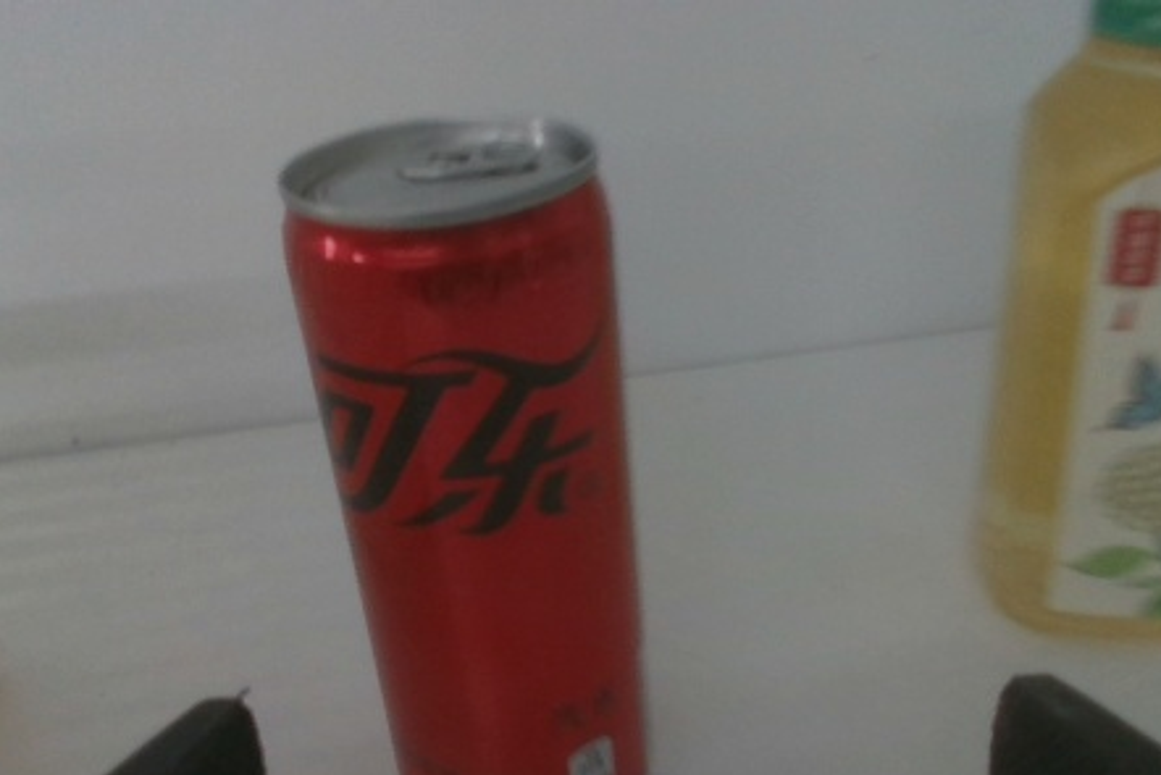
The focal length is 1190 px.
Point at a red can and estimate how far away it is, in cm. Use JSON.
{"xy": [447, 211], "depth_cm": 17.0}
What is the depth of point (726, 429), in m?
0.409
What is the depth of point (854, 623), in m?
0.322
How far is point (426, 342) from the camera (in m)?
0.179
